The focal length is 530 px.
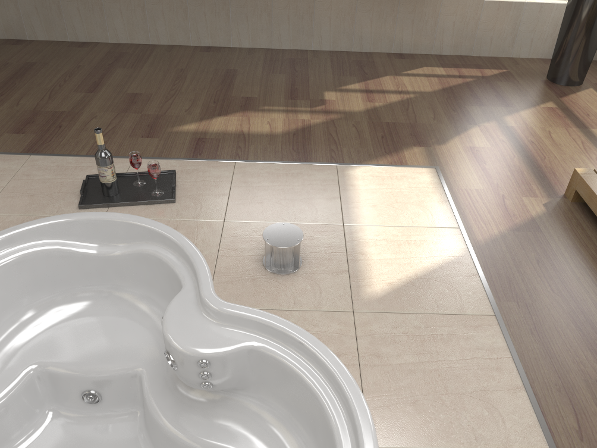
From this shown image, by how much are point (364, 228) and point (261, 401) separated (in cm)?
80

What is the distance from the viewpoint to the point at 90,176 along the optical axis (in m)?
2.41

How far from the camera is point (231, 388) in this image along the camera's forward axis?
72.5 inches

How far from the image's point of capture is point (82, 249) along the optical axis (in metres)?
2.20

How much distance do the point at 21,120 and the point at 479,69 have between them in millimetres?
2987

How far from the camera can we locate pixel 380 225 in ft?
7.28

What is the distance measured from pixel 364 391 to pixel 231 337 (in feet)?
1.58

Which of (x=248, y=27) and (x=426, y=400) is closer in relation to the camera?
(x=426, y=400)

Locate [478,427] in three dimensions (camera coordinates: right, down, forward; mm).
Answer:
(502, 567, 1471)

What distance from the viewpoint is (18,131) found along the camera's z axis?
2772 mm

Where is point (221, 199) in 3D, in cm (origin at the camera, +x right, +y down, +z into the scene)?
(-34, -11, 233)

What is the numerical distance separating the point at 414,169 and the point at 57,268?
169 centimetres

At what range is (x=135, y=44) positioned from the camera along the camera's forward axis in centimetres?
393

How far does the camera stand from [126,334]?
7.22 ft

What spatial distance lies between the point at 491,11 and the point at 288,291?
118 inches

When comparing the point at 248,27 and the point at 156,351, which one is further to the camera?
the point at 248,27

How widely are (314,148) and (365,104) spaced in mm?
662

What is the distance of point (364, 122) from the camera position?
9.87 ft

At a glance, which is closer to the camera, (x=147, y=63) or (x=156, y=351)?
(x=156, y=351)

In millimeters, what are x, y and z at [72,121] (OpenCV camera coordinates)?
(-1237, -564, 2889)

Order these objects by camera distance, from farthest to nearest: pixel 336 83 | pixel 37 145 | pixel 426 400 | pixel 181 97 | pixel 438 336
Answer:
pixel 336 83, pixel 181 97, pixel 37 145, pixel 438 336, pixel 426 400

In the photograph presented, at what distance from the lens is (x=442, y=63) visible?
3.84m

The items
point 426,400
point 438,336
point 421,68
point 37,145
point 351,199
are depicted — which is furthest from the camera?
point 421,68
